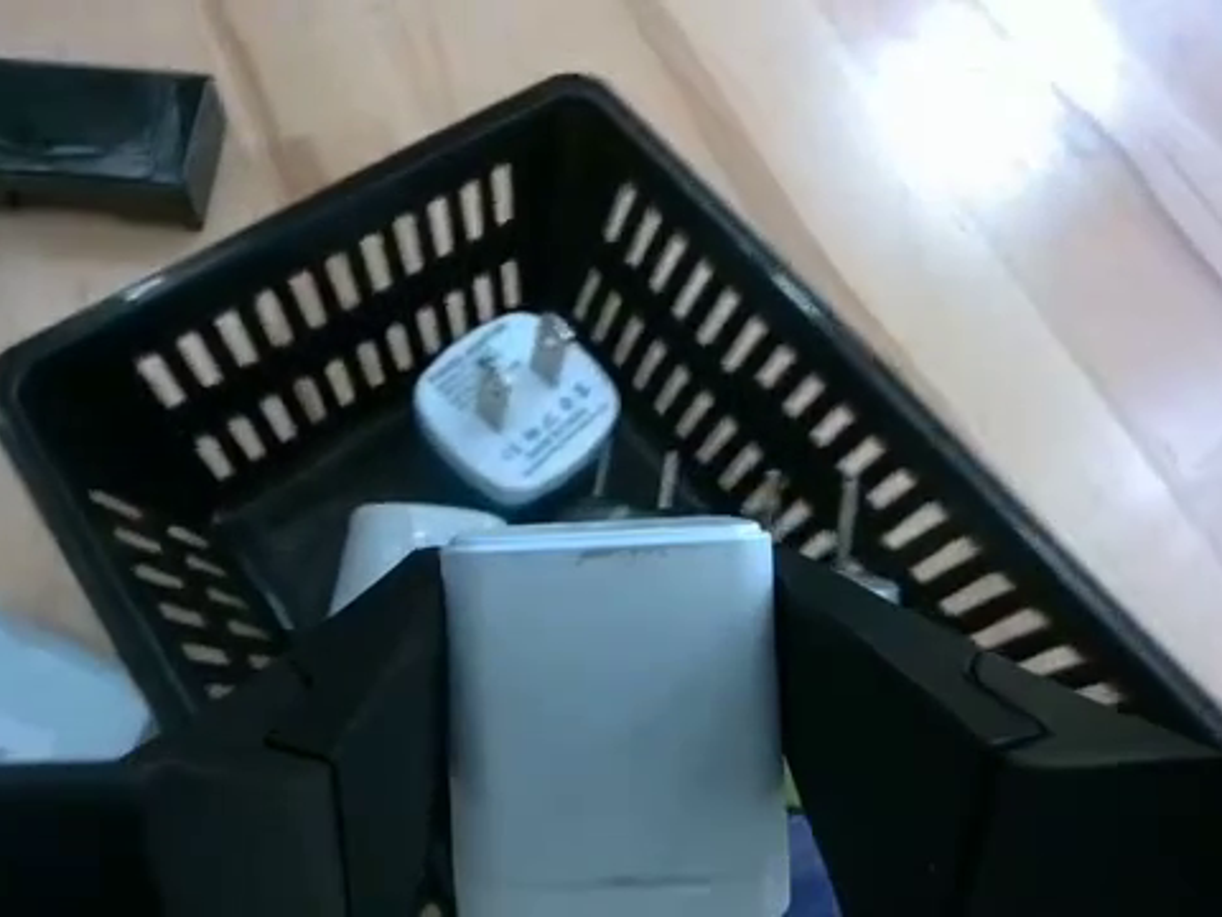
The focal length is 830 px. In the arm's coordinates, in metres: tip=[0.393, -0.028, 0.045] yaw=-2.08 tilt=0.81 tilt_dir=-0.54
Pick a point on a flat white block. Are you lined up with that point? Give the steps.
Flat white block: pixel (609, 676)
Where the gripper would land if lowered vertically: (625, 599)
Offset right in the picture ≈ -0.004 m
Offset up in the picture ≈ -0.013 m
Picture right, in the arm's axes = (cos(yaw), sin(yaw)) = (cos(-2.08), sin(-2.08)) = (-0.487, -0.873)
Picture up, in the arm's axes = (-sin(yaw), cos(yaw)) = (0.873, -0.487)
Move = offset right * picture right + offset up * picture up = -0.004 * (-0.487, -0.873) + (-0.013) * (0.873, -0.487) = (-0.009, 0.010) m
New position = tip + move = (0.393, -0.028) + (-0.009, 0.010) = (0.384, -0.018) m
Distance to move = sqrt((-0.009)^2 + 0.010^2) = 0.013 m
Lined up (within 0.02 m)? 0.013 < 0.02, so yes
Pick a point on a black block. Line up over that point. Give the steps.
Black block: pixel (57, 133)
Where the gripper would land if lowered vertically: (625, 599)
Offset right in the picture ≈ -0.119 m
Offset up in the picture ≈ 0.112 m
Picture right, in the arm's axes = (cos(yaw), sin(yaw)) = (cos(-2.08), sin(-2.08)) = (-0.487, -0.873)
Picture up, in the arm's axes = (-sin(yaw), cos(yaw)) = (0.873, -0.487)
Move = offset right * picture right + offset up * picture up = -0.119 * (-0.487, -0.873) + 0.112 * (0.873, -0.487) = (0.156, 0.049) m
New position = tip + move = (0.393, -0.028) + (0.156, 0.049) = (0.549, 0.021) m
Distance to move = sqrt(0.156^2 + 0.049^2) = 0.164 m
Lined up before the move (within 0.02 m)? 0.164 >= 0.02, so no
